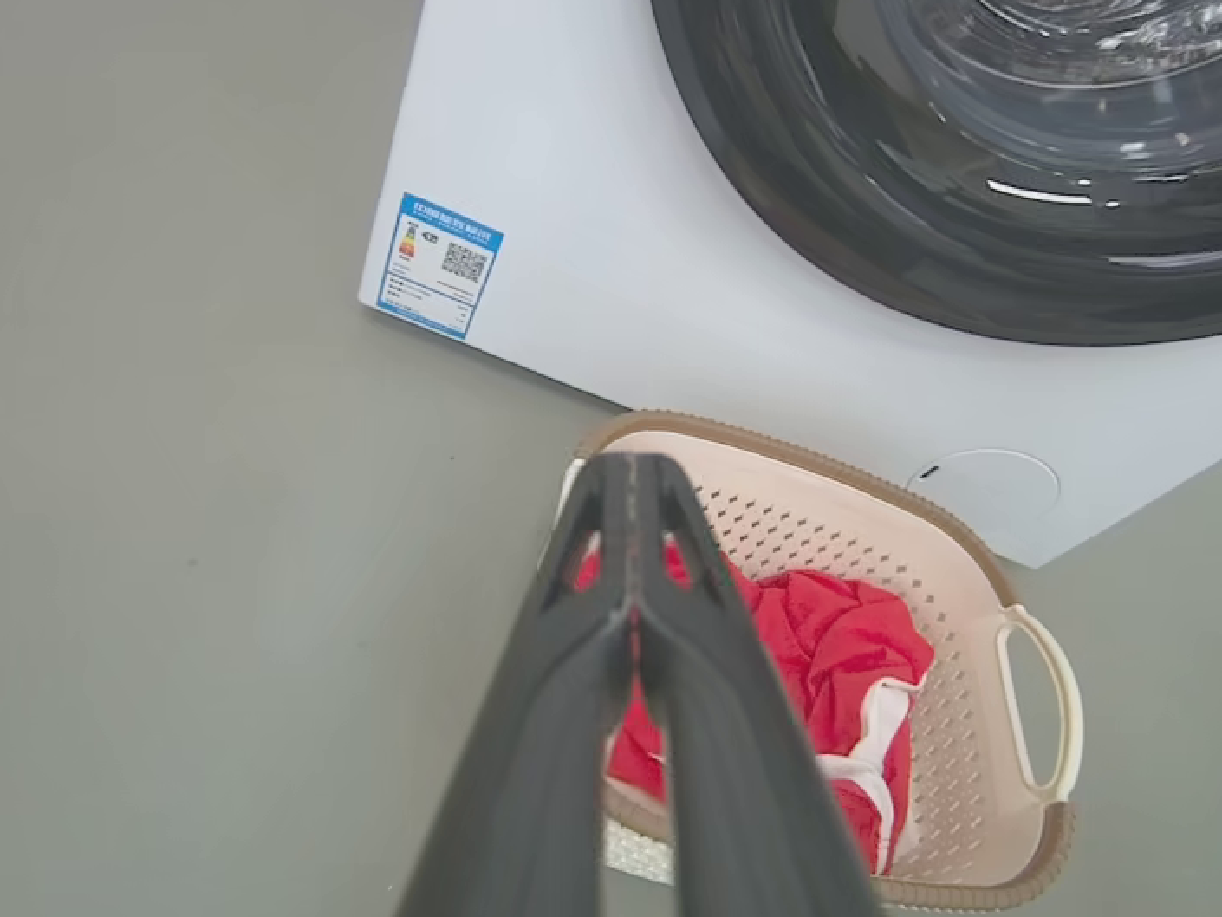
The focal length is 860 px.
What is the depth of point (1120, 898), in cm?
62.1
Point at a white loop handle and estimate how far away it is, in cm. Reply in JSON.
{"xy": [1059, 782], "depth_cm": 45.9}
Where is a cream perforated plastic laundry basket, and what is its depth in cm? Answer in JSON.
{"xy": [806, 513], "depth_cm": 59.1}
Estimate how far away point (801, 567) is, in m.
0.62
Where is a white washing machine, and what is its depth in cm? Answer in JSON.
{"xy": [1006, 89], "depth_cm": 46.8}
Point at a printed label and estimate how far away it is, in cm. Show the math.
Position in the image: (444, 250)
Endpoints: (390, 249), (483, 286)
Size in pixels = √((483 - 390)² + (286 - 249)²) = 100 px
Actual size ≈ 7.1 cm
Depth = focal length · actual size / size in pixels = 860 · 7.1 / 100 = 61.1 cm
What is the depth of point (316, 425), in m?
0.60
